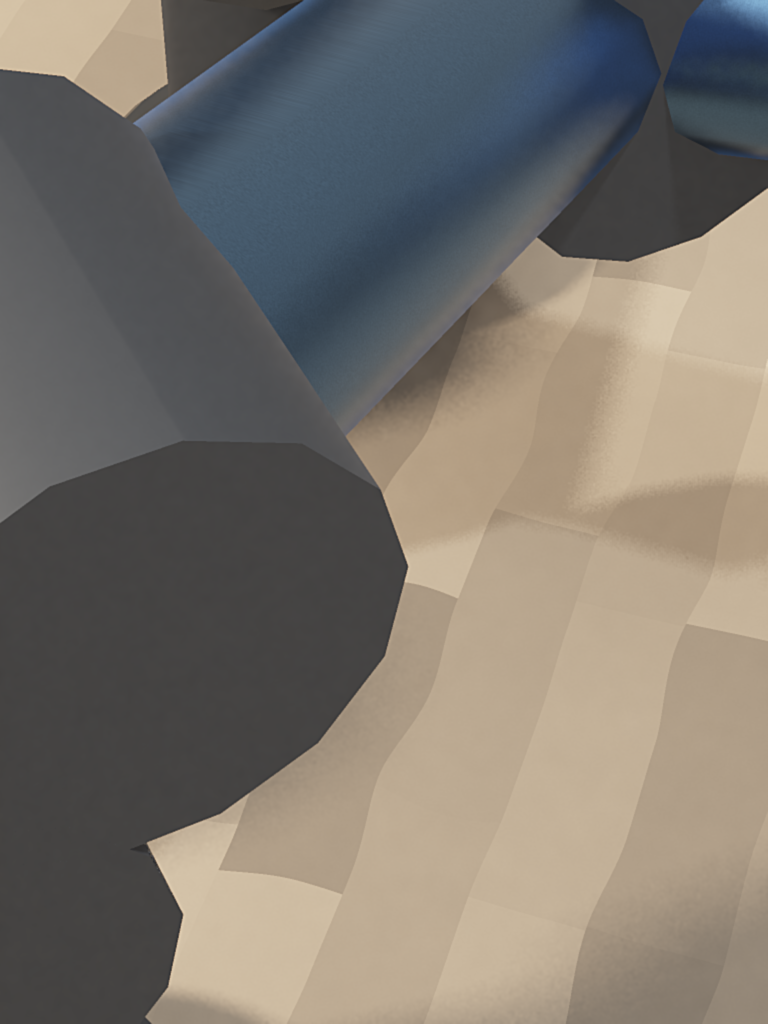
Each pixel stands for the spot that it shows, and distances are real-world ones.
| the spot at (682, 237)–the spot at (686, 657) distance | 14.9 centimeters. |
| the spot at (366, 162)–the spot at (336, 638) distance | 11.2 centimeters. |
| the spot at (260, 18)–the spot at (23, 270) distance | 38.0 centimeters. |
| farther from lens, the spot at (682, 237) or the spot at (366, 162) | The spot at (682, 237). |
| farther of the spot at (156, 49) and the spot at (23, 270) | The spot at (156, 49). |
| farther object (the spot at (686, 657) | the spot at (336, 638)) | The spot at (686, 657). |
